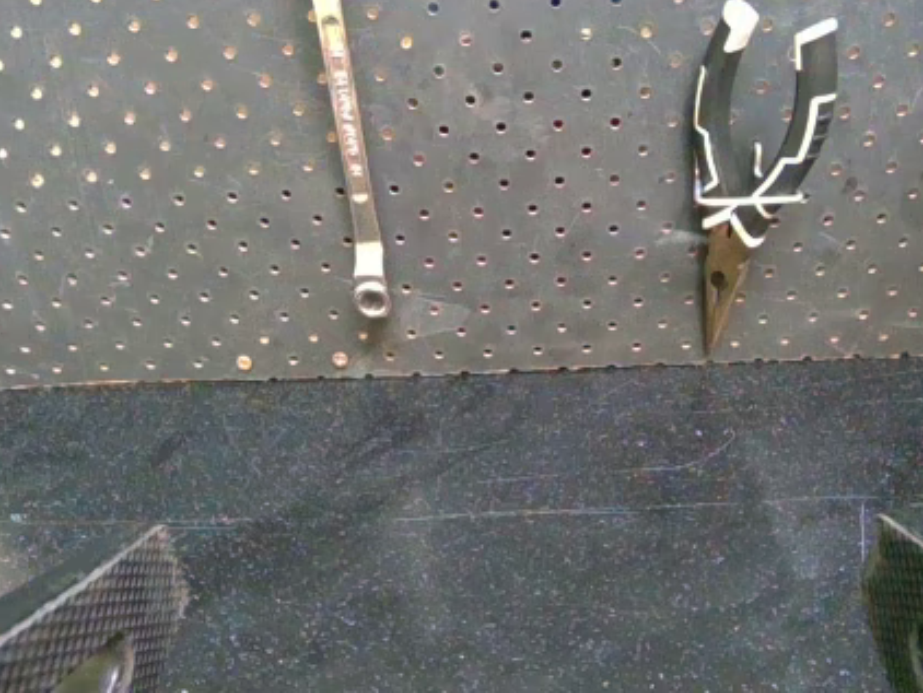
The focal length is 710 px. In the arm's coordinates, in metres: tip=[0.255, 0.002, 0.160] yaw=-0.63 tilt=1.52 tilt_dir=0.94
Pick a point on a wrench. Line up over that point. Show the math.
Wrench: pixel (344, 114)
Where the gripper would land: below the image
Gap right in the image ≈ -0.083 m
Gap up in the image ≈ 0.236 m
Image right, in the arm's axes = (cos(yaw), sin(yaw)) = (cos(-0.63), sin(-0.63)) = (0.808, -0.589)
Image up, in the arm's axes = (-sin(yaw), cos(yaw)) = (0.589, 0.808)
Move = gap right × image right + gap up × image up = -0.083 × (0.808, -0.589) + 0.236 × (0.589, 0.808) = (0.072, 0.240) m
New position = tip + move = (0.255, 0.002) + (0.072, 0.240) = (0.327, 0.242) m
Length of the move = √(0.072² + 0.240²) = 0.251 m
Lined up before the move (within 0.02 m)? 0.251 ≥ 0.02, so no
